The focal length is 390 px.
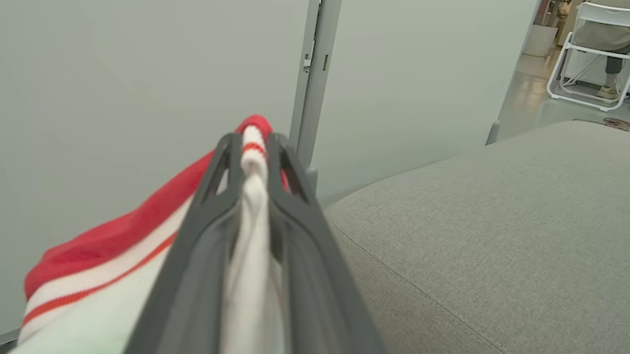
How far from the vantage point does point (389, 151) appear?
110.7cm

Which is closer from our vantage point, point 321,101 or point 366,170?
point 321,101

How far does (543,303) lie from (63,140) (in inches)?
23.67

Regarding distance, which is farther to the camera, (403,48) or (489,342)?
(403,48)

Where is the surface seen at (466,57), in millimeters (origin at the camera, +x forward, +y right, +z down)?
(1163, 434, -348)

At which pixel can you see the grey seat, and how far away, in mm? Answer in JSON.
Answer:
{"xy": [528, 232], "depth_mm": 551}

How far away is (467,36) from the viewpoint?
112.2cm

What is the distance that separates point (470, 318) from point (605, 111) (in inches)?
142.37

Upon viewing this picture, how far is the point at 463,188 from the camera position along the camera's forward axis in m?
0.638

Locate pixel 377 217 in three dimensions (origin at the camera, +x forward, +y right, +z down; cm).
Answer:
(55.8, 8.3, 5.3)

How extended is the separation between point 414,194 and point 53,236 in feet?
1.782

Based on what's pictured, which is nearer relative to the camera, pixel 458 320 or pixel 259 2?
pixel 458 320

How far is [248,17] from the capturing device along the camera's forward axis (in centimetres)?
60.5

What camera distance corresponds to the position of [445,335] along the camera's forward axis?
17.54 inches

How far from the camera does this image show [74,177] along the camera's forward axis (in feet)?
1.692

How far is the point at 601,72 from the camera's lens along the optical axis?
3366mm

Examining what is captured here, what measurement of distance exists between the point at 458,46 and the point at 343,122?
448 mm

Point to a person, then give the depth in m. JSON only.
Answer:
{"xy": [623, 2], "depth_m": 2.858}

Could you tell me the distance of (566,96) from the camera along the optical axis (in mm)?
3533

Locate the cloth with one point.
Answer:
(107, 248)
